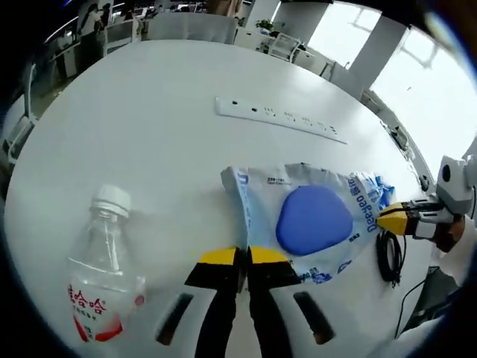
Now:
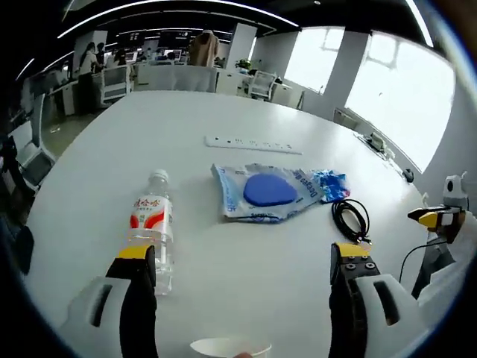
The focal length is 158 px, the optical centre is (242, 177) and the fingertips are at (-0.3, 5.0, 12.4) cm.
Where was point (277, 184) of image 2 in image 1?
[330, 207]
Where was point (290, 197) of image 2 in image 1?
[344, 232]
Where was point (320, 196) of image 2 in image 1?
[377, 230]
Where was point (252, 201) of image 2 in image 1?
[290, 248]
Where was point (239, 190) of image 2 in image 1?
[270, 221]
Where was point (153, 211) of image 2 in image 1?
[101, 324]
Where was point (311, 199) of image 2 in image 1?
[368, 237]
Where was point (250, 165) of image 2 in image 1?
[292, 166]
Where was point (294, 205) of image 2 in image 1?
[348, 248]
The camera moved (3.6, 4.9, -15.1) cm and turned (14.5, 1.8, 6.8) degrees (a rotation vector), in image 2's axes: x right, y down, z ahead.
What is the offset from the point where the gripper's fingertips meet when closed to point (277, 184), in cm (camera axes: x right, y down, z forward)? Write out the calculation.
Same point in image 1: (330, 207)
Lens distortion: too large to triangulate
Depth by eye ≈ 30.7 cm
Right of the camera = (x − centre x) × depth ÷ focal length = (277 − 242) × 30.7 ÷ 158 = 6.8 cm
Down from the camera = (y − centre y) × depth ÷ focal length = (184 − 177) × 30.7 ÷ 158 = 1.4 cm
Offset = (right, down, depth) − fingertips = (6.8, 1.4, 30.7) − (-0.3, 5.0, 12.4) = (7.1, -3.6, 18.3) cm
Is that point where the fingertips would close? no
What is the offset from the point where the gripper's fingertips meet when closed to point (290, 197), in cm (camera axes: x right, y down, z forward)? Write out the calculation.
Same point in image 1: (344, 232)
Lens distortion: too large to triangulate
Depth by eye ≈ 29.0 cm
Right of the camera ≈ 9.0 cm
Down from the camera ≈ 3.8 cm
Offset = (right, down, depth) − fingertips = (9.0, 3.8, 29.0) − (-0.3, 5.0, 12.4) = (9.3, -1.2, 16.6) cm
Is that point where the fingertips would close? no
